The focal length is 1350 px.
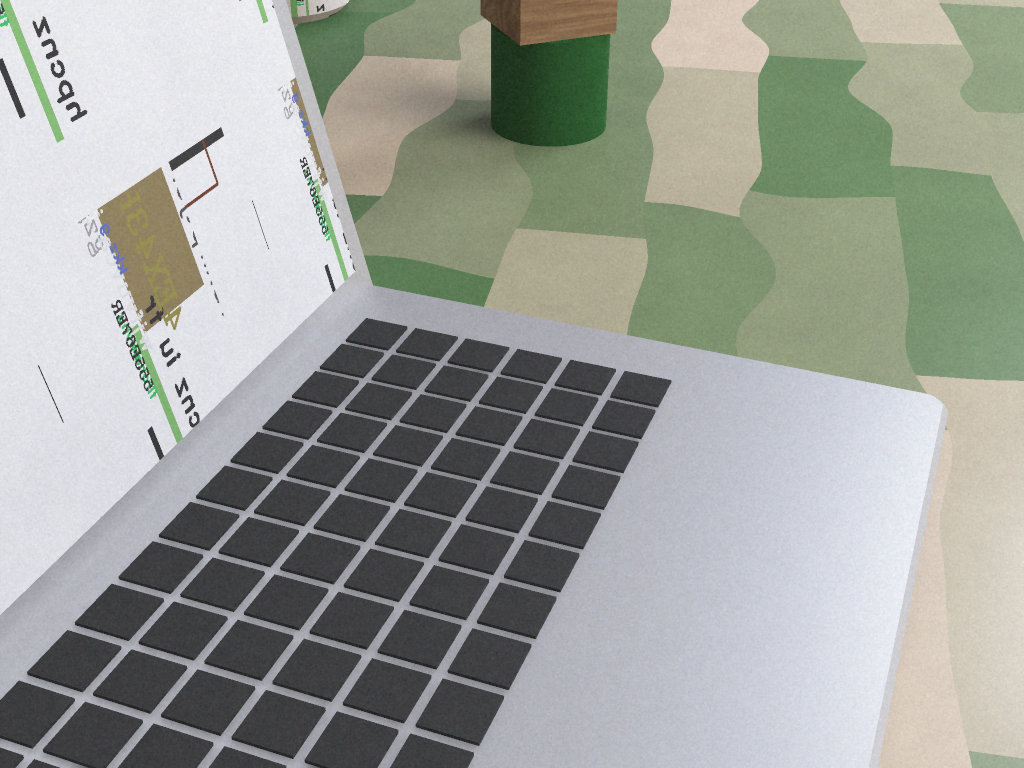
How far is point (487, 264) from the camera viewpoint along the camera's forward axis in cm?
54.0

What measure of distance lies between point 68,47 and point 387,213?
8.99 inches

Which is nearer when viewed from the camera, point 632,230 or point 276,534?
point 276,534

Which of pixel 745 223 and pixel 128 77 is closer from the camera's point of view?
pixel 128 77

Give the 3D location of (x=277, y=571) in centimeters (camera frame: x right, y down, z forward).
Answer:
(-6.3, 5.0, 36.3)

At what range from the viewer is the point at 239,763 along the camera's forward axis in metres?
0.306

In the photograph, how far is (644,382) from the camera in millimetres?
443

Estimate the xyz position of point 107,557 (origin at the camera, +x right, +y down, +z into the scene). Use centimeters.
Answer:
(-11.0, 4.7, 36.8)

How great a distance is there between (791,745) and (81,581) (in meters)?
0.187

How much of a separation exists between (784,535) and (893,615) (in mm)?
40

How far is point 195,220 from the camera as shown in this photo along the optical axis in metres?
0.408

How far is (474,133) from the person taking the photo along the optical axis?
2.151ft

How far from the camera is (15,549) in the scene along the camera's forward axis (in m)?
0.340

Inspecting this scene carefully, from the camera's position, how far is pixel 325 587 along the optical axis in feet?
1.175

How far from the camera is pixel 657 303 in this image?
1.688 ft

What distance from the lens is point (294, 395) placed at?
1.425ft

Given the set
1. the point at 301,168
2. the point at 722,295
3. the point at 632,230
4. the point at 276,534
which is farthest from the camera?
the point at 632,230

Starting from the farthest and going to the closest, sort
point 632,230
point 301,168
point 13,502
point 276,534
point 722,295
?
point 632,230 → point 722,295 → point 301,168 → point 276,534 → point 13,502

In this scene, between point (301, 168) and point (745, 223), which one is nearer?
point (301, 168)

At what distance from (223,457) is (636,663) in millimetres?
146

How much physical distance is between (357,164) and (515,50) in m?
0.090

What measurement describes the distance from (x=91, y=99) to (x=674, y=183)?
0.305 m

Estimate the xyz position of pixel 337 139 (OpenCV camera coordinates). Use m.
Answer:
(-0.083, -0.117, 0.648)
